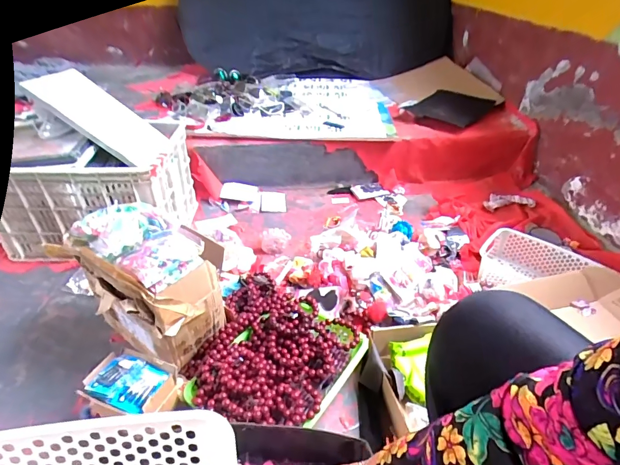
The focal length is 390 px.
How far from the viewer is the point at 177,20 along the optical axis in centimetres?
239.2

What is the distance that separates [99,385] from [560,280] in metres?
0.991

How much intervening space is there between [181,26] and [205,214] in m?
1.547

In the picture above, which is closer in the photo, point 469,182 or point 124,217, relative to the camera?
point 124,217

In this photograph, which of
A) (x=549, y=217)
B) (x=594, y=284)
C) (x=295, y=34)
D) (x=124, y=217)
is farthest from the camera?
(x=295, y=34)

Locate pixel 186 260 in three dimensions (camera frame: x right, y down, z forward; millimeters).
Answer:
(-242, 55, 768)

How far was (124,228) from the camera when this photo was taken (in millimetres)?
746

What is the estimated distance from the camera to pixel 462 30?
2121 millimetres

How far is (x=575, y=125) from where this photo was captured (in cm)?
135.9

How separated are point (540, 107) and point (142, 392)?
1.655 m

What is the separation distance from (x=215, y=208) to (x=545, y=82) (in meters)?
1.332

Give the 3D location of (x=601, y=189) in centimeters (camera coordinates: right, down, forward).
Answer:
(95.9, -14.1, 128.6)

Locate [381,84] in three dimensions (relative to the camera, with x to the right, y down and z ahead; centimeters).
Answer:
(37.5, -77.2, 203.9)

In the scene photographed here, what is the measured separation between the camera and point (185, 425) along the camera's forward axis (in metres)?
0.309

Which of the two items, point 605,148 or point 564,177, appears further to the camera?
point 564,177

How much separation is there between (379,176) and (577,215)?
71.2 centimetres

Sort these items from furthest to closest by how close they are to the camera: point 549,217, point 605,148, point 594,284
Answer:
point 549,217 → point 605,148 → point 594,284

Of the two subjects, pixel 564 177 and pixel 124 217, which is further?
pixel 564 177

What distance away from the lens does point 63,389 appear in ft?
2.737

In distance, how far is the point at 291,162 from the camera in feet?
4.991

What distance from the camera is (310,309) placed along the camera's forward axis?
91.8cm

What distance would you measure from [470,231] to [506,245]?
0.395 ft

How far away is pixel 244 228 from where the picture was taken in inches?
53.07
